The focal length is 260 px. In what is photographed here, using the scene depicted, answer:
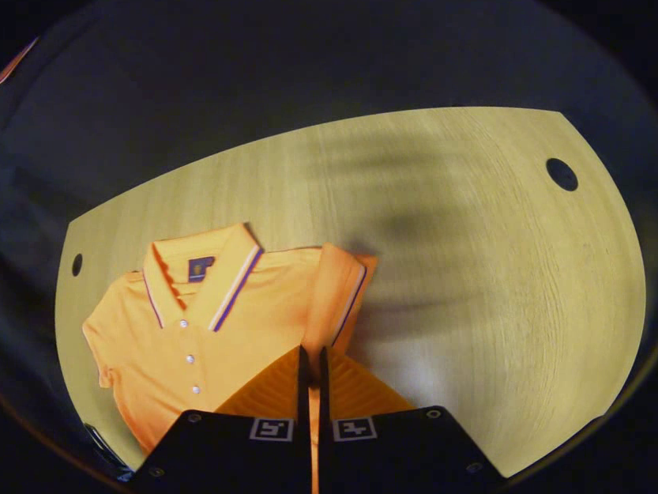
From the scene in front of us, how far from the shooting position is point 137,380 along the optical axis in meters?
0.209

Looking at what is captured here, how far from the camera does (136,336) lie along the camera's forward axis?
232 mm

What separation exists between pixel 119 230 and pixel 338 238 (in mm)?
351

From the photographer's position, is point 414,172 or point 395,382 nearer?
point 395,382

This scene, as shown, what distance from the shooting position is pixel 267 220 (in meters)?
0.258

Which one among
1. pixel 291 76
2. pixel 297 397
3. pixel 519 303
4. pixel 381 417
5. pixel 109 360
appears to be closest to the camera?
pixel 381 417

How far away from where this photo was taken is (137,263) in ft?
0.899

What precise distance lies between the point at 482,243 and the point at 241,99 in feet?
0.977

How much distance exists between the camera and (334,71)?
0.659 ft

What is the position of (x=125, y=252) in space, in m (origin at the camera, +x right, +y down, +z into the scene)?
(-0.299, 0.011, 0.286)

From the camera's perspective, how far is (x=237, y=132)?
10.96 inches

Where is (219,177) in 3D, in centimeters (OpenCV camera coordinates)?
(-13.9, -10.2, 29.4)

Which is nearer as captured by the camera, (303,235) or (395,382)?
(395,382)

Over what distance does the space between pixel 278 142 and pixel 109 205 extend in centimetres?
35.6

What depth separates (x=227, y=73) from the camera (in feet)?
0.592

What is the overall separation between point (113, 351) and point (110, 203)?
0.306 metres

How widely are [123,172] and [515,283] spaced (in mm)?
541

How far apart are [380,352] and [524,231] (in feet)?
0.623

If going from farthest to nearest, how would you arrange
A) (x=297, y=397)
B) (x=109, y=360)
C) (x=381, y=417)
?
1. (x=109, y=360)
2. (x=297, y=397)
3. (x=381, y=417)

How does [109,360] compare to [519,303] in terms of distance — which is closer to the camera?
[519,303]

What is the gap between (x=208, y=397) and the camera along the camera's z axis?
19.4 cm

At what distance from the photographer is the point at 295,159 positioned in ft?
0.915

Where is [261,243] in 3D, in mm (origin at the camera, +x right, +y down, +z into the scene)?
(-69, -3, 251)
